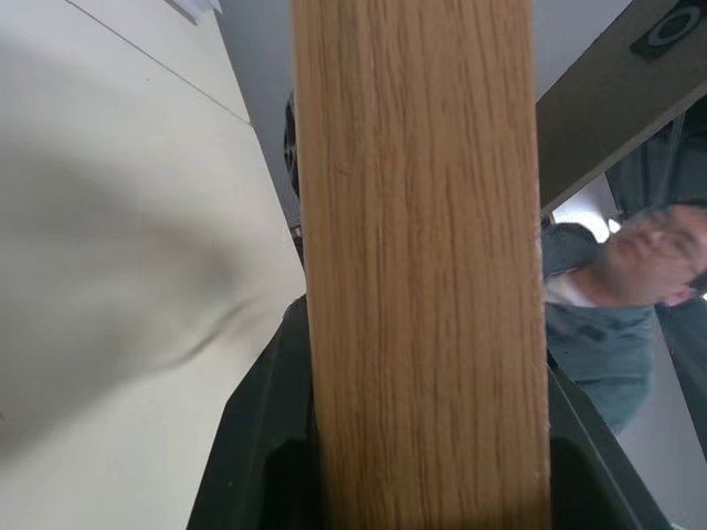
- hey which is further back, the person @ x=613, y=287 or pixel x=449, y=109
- the person @ x=613, y=287
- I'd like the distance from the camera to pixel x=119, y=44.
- about 38.4 cm
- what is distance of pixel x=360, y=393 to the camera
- about 5.8 cm
